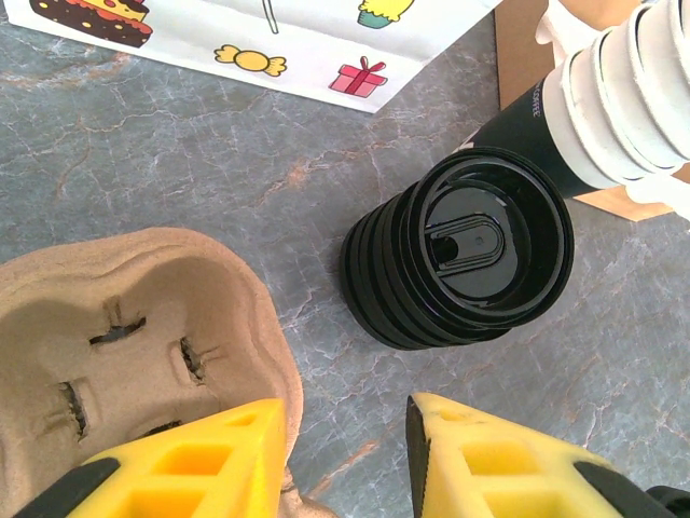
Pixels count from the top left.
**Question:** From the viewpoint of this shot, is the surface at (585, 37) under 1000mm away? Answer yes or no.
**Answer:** Yes.

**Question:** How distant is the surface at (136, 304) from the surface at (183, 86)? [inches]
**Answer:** I get 5.3in.

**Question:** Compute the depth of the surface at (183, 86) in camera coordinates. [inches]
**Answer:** Estimated at 9.4in.

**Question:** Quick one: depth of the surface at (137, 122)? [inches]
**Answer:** Depth: 8.8in.

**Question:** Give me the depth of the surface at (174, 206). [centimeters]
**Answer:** About 22.2cm from the camera.

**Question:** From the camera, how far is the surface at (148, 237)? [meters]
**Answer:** It's about 0.153m away.

